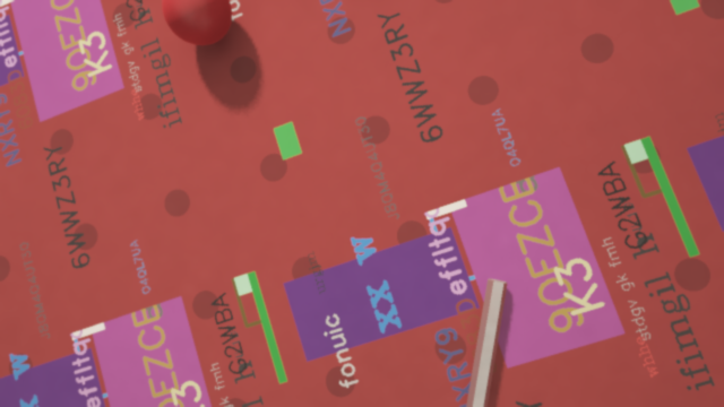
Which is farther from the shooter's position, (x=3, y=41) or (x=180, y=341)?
(x=3, y=41)

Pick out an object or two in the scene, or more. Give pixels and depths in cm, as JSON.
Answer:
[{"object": "ball", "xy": [198, 19], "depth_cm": 18.8}]

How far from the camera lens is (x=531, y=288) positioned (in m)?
0.18

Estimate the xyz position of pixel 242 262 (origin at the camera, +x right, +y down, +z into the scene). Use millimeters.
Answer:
(-52, 26, 201)

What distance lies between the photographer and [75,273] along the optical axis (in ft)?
0.70

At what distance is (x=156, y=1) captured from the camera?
0.716 feet

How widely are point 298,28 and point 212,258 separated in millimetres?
109

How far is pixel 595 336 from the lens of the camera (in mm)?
178

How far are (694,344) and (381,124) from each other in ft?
0.48

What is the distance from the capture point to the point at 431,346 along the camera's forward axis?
0.19 metres

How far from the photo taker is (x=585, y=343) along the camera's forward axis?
178mm

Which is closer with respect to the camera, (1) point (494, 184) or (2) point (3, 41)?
(1) point (494, 184)

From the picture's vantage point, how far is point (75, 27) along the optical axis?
0.22 metres

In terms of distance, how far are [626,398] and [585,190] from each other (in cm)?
8.0

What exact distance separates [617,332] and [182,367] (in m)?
0.18

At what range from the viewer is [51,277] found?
0.705 feet

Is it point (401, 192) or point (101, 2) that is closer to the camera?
point (401, 192)

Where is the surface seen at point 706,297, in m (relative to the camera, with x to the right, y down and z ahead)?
(0.129, 0.035, 0.173)
